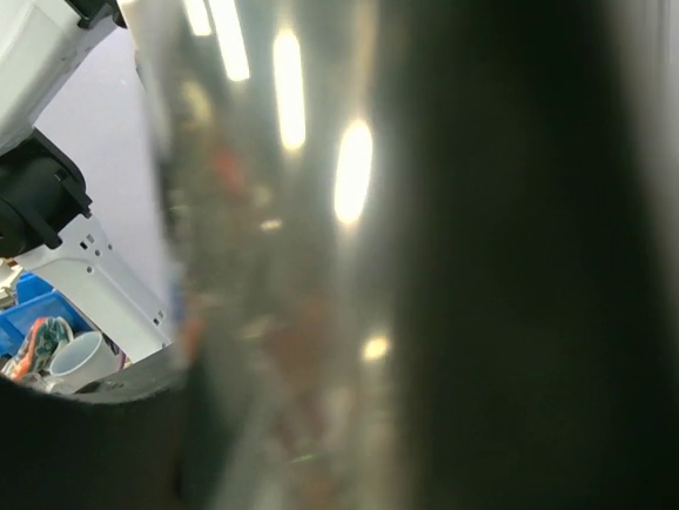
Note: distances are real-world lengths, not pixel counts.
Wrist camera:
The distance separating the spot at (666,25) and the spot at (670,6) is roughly 25mm.
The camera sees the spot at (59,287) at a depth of 425mm.
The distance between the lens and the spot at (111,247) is 453mm.
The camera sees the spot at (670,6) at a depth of 647mm.
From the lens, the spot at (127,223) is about 760mm away.
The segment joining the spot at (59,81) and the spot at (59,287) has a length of 198mm.
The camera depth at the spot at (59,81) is 315mm.
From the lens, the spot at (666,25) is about 663mm away.
